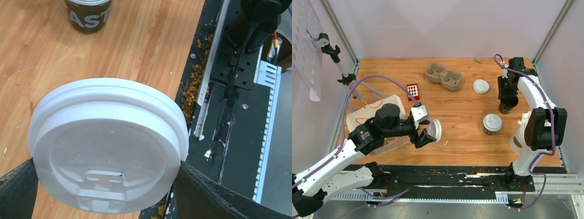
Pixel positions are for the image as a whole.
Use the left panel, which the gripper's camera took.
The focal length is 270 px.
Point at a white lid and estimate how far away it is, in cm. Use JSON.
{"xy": [108, 132], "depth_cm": 11.9}
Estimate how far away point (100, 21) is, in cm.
43.2
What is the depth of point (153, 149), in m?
0.125
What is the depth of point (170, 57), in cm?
46.0
